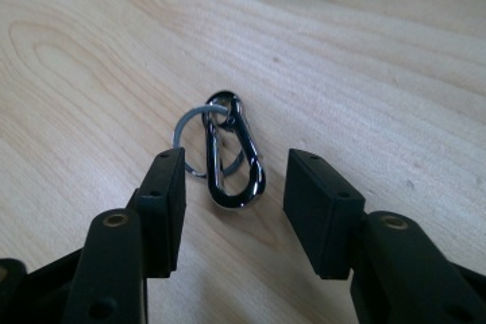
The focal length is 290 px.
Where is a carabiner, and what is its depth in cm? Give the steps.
Location: (234, 124)
Edge pixels: (207, 156), (252, 143)
Size in the image = sqrt((252 - 207)**2 + (156 - 143)**2) = 47 px
True size ~ 1.9 cm
Depth = focal length * true size / size in the image = 290 * 1.9 / 47 = 11.7 cm
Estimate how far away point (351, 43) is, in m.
0.121
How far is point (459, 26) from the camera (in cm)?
11.5
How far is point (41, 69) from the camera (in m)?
0.146
